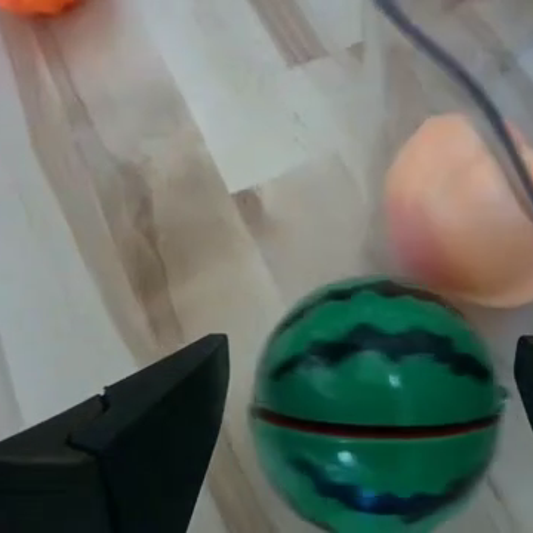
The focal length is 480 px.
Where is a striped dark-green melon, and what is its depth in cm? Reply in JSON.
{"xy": [370, 400], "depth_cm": 9.6}
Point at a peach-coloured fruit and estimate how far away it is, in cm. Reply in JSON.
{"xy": [475, 208], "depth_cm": 12.8}
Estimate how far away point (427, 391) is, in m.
0.097
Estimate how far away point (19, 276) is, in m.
0.164
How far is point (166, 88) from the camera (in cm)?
19.3
